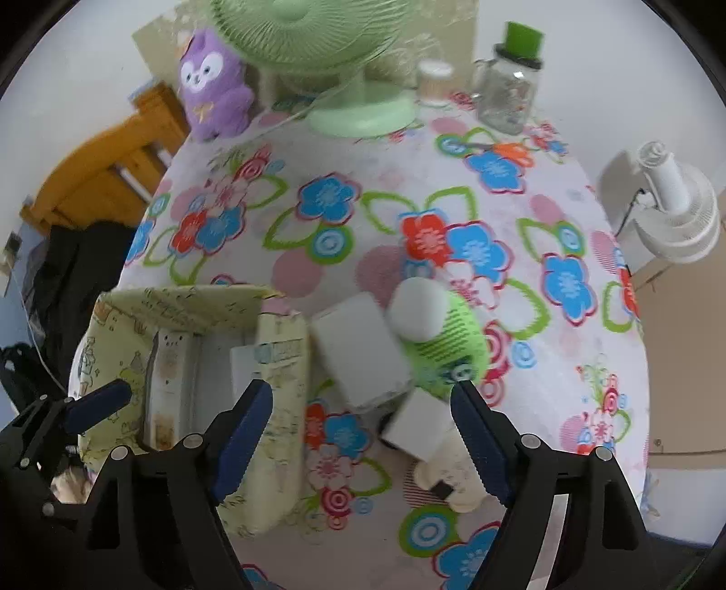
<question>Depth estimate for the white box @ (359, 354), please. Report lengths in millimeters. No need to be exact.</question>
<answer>roughly 210 millimeters</answer>
